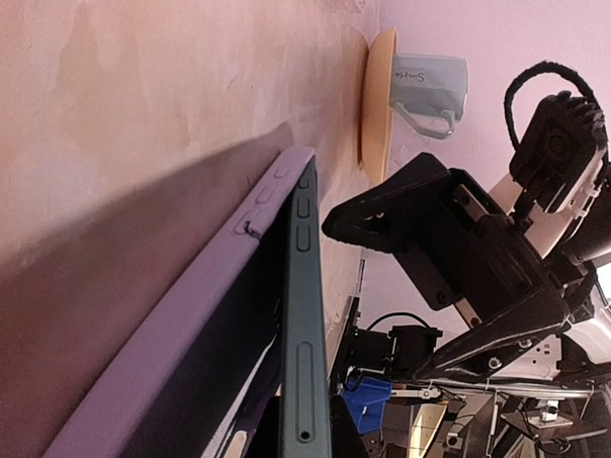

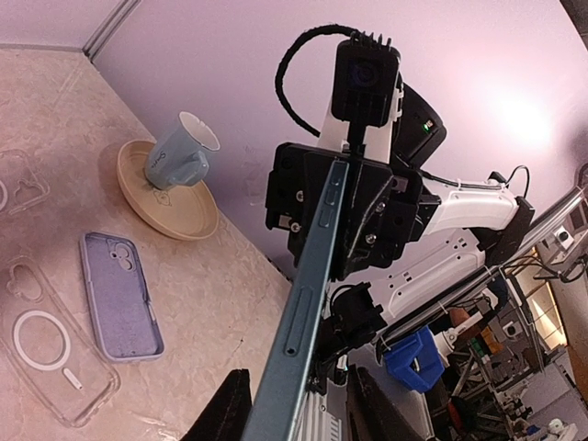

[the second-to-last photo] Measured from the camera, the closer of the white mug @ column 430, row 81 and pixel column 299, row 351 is pixel column 299, row 351.
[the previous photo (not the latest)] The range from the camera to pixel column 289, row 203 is 10.7 centimetres.
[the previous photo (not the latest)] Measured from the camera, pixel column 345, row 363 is 52.5 centimetres away.
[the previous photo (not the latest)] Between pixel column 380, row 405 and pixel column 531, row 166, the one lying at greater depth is pixel column 380, row 405.
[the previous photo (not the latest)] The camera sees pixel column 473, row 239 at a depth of 18.2 centimetres.
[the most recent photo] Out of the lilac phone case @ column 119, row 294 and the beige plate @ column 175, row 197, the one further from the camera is the beige plate.
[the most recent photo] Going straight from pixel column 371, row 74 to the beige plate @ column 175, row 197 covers 41.9 centimetres.
